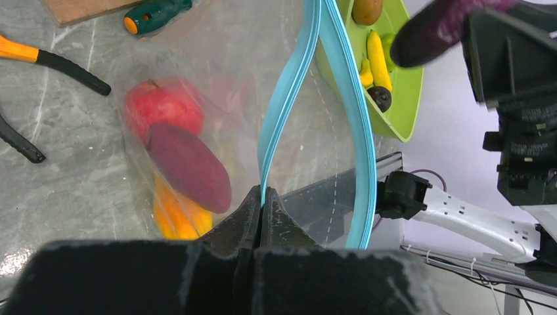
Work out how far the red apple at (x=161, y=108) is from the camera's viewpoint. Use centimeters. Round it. The depth is 28 cm.
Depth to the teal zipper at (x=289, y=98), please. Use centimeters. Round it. Its depth is about 12 cm.
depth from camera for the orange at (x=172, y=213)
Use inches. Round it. Estimated at 12 in.
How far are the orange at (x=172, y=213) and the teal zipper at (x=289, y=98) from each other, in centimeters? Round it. 22 cm
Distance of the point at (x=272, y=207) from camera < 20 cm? Yes.
